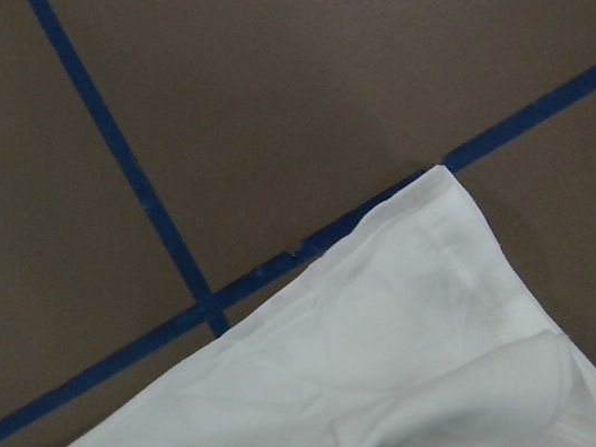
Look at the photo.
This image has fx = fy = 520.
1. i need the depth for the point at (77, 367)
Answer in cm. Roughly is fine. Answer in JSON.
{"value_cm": 27}
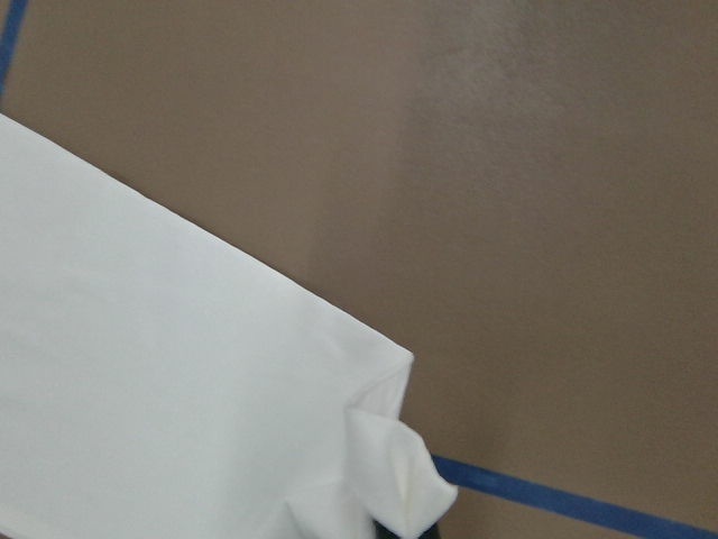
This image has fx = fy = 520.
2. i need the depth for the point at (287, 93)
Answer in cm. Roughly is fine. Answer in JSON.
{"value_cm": 25}
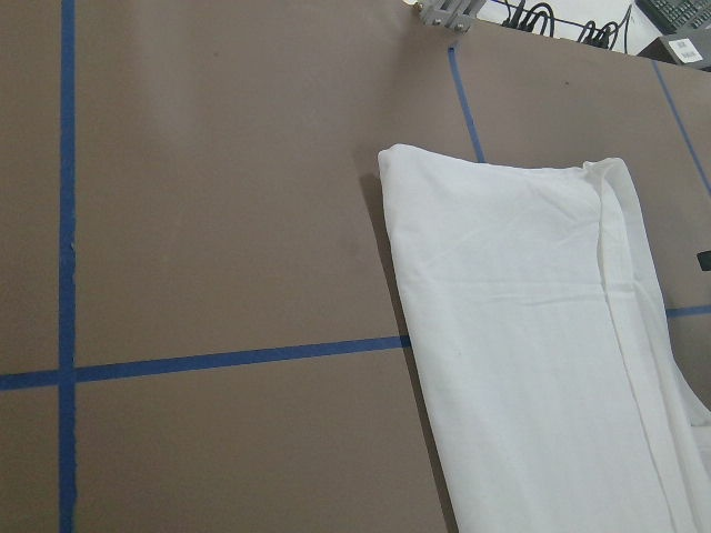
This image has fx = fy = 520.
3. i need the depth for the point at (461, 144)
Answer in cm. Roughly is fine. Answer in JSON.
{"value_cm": 56}
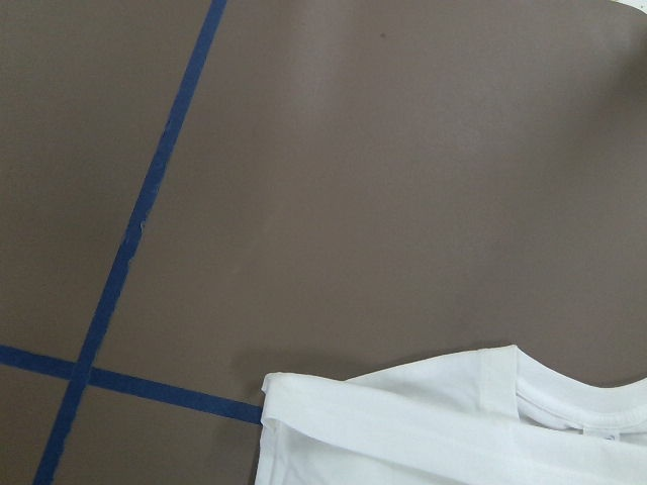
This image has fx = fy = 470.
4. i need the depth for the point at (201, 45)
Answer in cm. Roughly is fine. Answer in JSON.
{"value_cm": 32}
